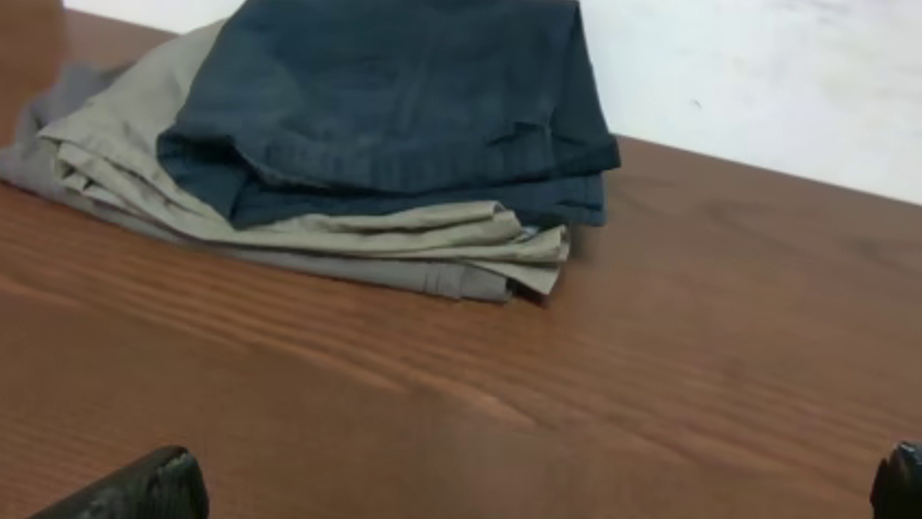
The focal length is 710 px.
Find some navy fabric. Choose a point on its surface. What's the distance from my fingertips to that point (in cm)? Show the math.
Where the fingertips would meet: pixel (535, 483), depth ≈ 9.5 cm
Navy fabric: pixel (395, 92), depth ≈ 43.1 cm
Forward = object depth - fingertip depth = 43.1 - 9.5 = 33.6 cm
Right of the fingertips ≈ -8.9 cm
Down from the fingertips ≈ -11.9 cm
Distance = √(forward² + right² + down²) = √(33.6² + (-8.9)² + (-11.9)²) = 36.7 cm
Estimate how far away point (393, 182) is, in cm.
36.6
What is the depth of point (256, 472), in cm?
27.6
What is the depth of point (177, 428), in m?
0.287
